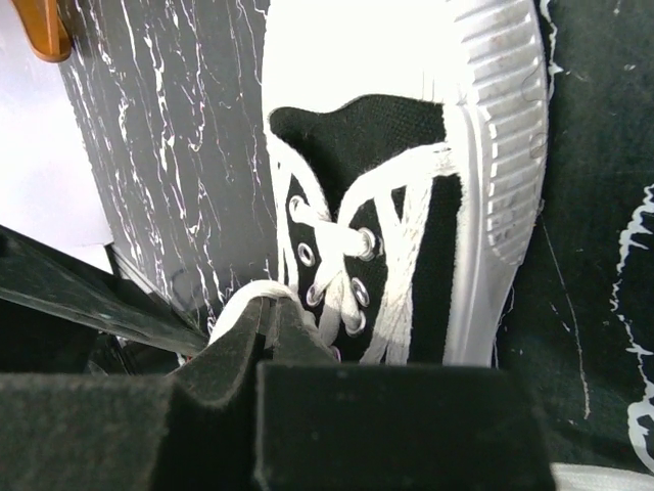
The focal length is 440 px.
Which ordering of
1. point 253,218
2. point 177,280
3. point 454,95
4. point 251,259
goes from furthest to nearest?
point 177,280
point 251,259
point 253,218
point 454,95

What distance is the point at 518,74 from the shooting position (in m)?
0.10

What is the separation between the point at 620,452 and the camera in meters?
0.14

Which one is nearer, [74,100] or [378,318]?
[378,318]

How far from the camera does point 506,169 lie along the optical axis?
0.11 metres

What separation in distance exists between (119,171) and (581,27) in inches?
20.08

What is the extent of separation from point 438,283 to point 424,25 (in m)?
0.06

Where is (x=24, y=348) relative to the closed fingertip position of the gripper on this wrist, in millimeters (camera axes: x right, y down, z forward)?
(-96, 20, 11)

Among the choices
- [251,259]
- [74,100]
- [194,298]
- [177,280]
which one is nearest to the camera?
[251,259]

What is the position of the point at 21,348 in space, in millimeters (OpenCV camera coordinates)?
(-116, 39, 159)

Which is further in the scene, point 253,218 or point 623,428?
point 253,218

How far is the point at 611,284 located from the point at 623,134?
0.04 m

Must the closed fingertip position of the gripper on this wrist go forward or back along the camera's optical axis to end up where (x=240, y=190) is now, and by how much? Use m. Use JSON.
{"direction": "forward", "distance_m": 0.127}

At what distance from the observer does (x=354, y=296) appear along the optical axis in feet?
0.41

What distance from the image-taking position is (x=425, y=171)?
102mm

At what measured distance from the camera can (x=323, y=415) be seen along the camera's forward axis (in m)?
0.03

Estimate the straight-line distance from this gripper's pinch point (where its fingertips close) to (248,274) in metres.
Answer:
0.16

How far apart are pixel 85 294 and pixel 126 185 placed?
16.12 inches

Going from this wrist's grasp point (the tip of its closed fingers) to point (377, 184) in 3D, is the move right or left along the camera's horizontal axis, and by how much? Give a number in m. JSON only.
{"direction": "right", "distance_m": 0.031}

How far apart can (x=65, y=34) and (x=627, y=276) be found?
1.853 feet

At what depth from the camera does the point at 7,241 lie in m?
0.13

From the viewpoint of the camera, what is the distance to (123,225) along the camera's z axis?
598 mm

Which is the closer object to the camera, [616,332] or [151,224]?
[616,332]

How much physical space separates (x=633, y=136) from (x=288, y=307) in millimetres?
93

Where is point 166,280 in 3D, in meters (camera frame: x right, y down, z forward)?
(-0.188, 0.041, 0.503)

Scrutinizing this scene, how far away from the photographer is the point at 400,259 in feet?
0.36

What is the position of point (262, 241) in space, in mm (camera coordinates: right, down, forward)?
(-41, -2, 274)
